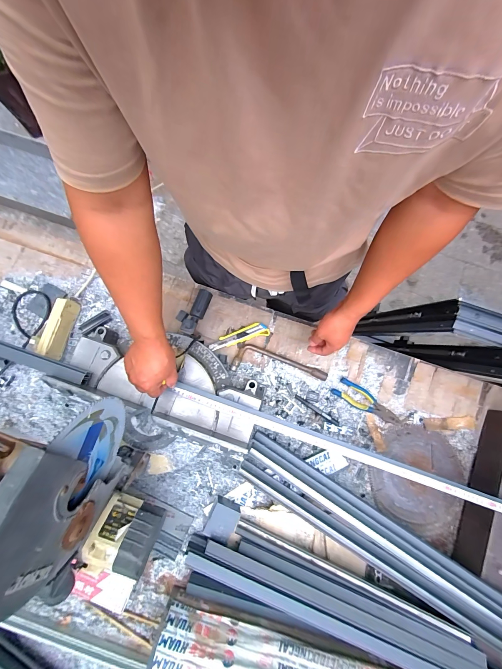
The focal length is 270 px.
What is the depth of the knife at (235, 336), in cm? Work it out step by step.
Edge pixels: (208, 346), (268, 328)
Actual size across the line of sight ≈ 17.3 cm
Apparent size = √((268 - 208)² + (346 - 328)²) = 63 px
Distance from the camera = focal length × actual size / apparent size = 270 × 17.3 / 63 = 74.1 cm
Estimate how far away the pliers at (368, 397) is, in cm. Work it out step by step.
Edge pixels: (339, 382), (399, 419)
Actual size across the line of sight ≈ 18.9 cm
Apparent size = √((399 - 339)² + (419 - 382)²) = 70 px
Distance from the camera = focal length × actual size / apparent size = 270 × 18.9 / 70 = 72.9 cm
